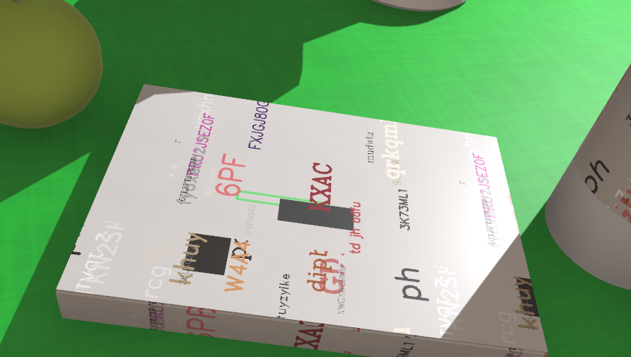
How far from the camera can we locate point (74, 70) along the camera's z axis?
296 millimetres

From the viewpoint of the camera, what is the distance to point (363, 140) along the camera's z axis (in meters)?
0.33

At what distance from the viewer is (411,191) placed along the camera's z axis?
30.6 cm

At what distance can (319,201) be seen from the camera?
29.2 cm

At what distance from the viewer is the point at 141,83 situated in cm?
36.5

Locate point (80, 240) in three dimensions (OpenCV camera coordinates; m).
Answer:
(-0.098, 0.026, 0.256)

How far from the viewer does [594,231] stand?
0.979 feet

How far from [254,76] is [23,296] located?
0.19 metres

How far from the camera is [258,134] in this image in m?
0.32

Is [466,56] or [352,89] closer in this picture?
[352,89]

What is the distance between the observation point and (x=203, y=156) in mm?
302

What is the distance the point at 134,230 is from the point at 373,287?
0.347ft

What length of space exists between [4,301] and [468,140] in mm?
242

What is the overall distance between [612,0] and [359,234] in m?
0.40

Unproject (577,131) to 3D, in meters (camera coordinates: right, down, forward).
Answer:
(0.169, -0.031, 0.396)

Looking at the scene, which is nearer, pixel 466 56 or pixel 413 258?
pixel 413 258

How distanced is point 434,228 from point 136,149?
5.86 inches

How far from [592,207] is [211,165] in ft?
0.61

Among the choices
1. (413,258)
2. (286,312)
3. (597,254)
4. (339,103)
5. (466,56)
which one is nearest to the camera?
(286,312)

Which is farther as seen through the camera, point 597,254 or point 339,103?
point 339,103

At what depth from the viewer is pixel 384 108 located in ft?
1.25

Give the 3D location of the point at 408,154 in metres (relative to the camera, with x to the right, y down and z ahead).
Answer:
(0.049, -0.013, 0.326)

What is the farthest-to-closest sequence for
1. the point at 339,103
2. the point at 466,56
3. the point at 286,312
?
1. the point at 466,56
2. the point at 339,103
3. the point at 286,312
